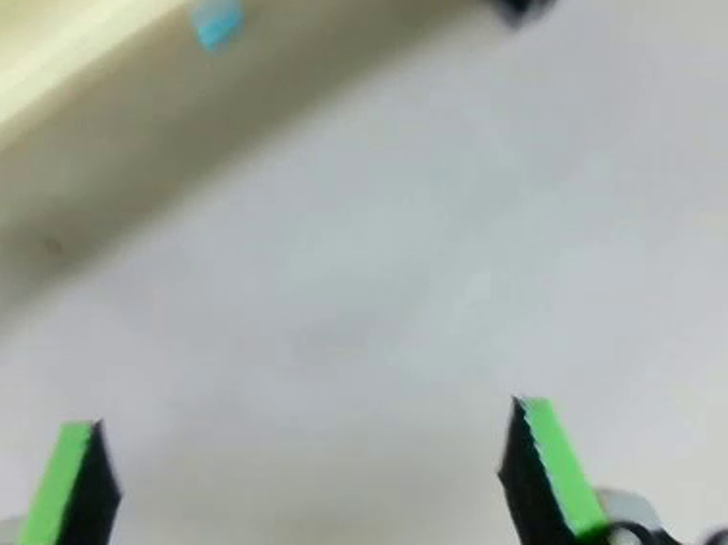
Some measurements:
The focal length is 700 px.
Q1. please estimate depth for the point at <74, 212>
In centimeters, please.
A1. Somewhere near 31.4 cm.

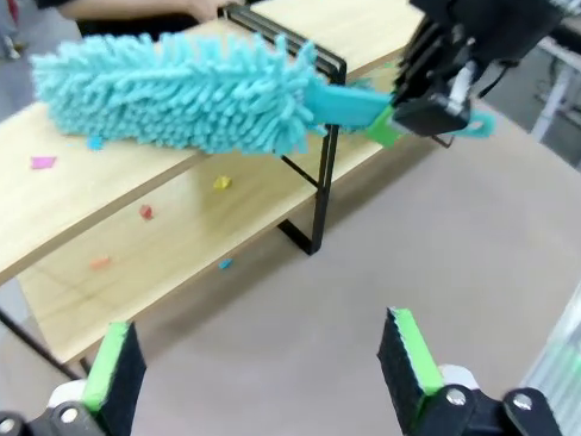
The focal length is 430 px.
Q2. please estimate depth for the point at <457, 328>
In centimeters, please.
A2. Somewhere near 63.8 cm.

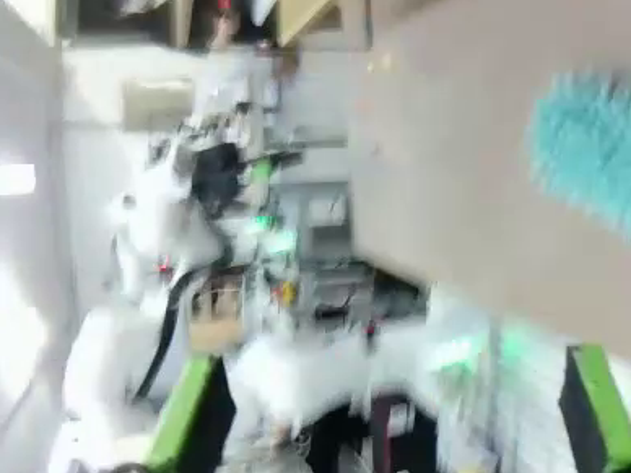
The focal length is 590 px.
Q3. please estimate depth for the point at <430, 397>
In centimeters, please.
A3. Somewhere near 103.8 cm.

